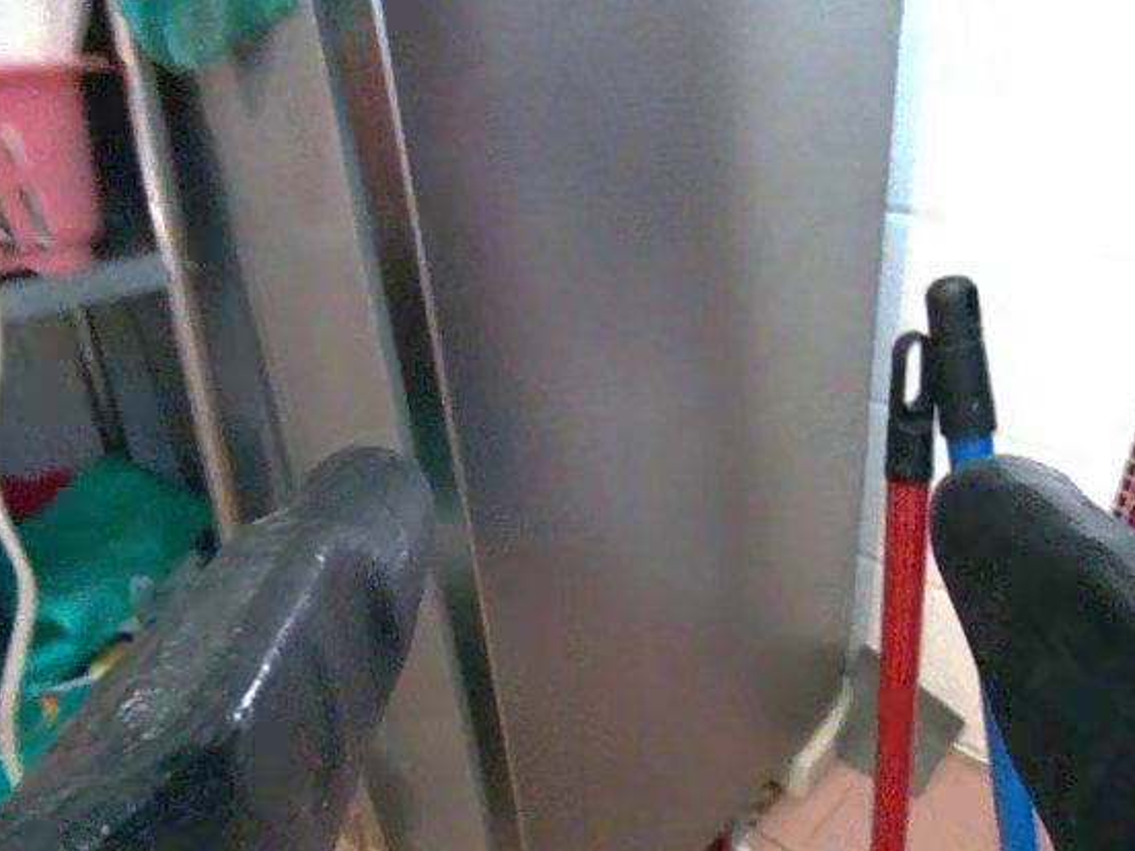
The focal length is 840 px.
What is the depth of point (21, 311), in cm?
54.9
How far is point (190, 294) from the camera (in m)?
0.621
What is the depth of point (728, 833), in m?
1.081
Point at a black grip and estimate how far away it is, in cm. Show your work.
Location: (961, 385)
Edge pixels: (946, 279), (968, 438)
Apparent size = sqrt((968 - 946)^2 + (438 - 279)^2) = 161 px
True size ≈ 7.3 cm
Depth = focal length * true size / apparent size = 840 * 7.3 / 161 = 38.1 cm
